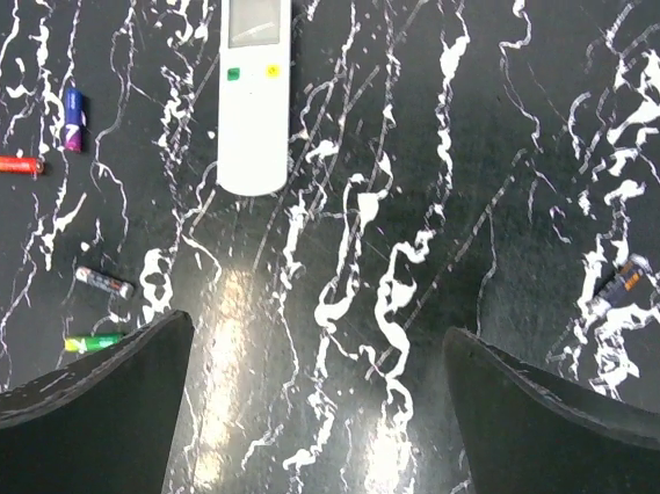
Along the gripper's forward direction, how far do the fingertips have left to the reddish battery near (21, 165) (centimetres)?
20.2 cm
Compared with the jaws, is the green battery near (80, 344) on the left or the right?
Left
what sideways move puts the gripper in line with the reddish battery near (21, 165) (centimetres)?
Left: 21.8 cm
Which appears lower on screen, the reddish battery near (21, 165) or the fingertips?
The fingertips
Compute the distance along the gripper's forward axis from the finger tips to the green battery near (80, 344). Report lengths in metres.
0.096 m
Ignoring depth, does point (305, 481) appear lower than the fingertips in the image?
Yes
